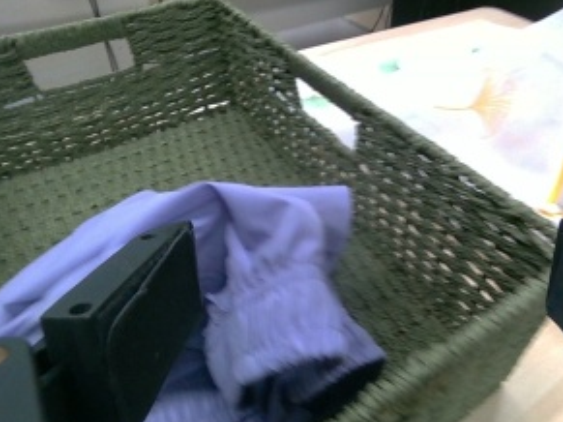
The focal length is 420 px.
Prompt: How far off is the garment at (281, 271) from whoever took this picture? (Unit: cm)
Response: 16.4 cm

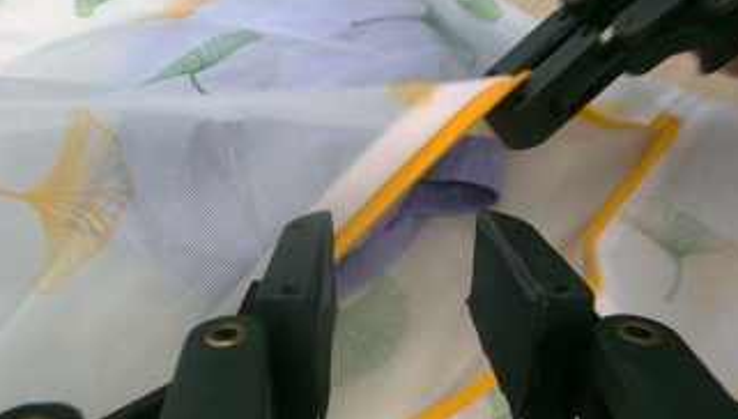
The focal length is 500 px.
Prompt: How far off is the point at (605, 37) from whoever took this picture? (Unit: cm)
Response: 16.9 cm

